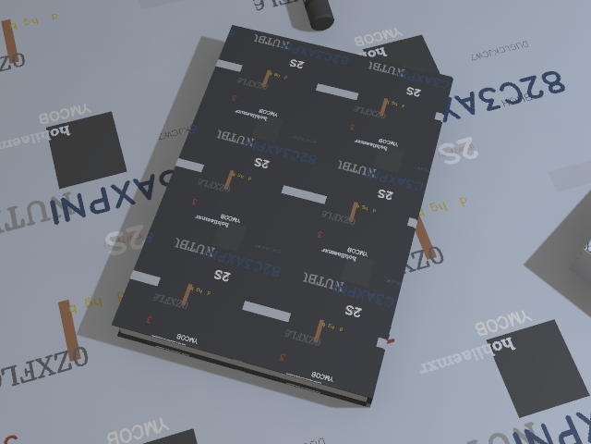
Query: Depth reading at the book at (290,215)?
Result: 46.6 centimeters.
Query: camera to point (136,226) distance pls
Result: 48.1 centimeters.
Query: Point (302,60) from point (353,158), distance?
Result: 7.1 centimeters.
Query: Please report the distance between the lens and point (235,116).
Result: 49.3 centimeters.
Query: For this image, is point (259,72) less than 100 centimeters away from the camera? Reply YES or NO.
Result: YES.
